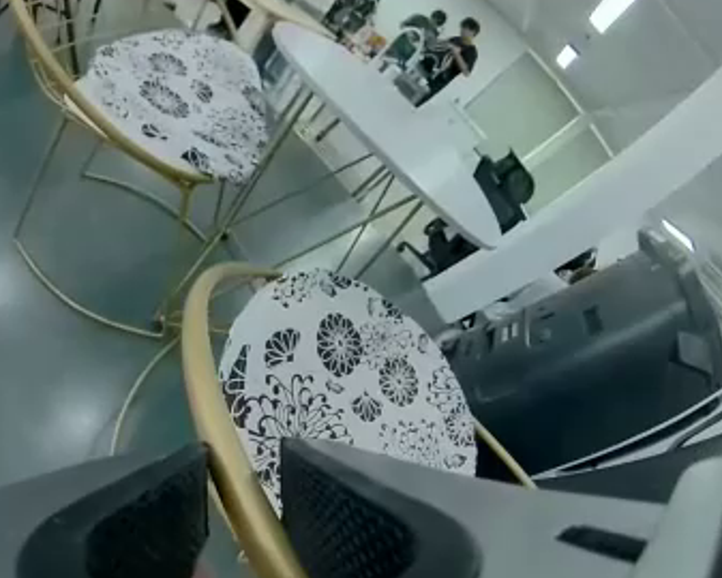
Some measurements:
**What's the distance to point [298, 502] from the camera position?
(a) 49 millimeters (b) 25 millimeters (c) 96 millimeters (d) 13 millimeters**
(c) 96 millimeters

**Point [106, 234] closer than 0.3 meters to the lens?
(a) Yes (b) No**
(b) No

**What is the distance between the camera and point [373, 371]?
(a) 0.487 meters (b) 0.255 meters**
(a) 0.487 meters

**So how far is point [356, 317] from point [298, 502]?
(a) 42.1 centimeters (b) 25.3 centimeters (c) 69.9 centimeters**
(a) 42.1 centimeters

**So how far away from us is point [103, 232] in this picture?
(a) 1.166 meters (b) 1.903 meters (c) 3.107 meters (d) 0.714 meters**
(d) 0.714 meters

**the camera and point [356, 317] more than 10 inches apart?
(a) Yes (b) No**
(a) Yes

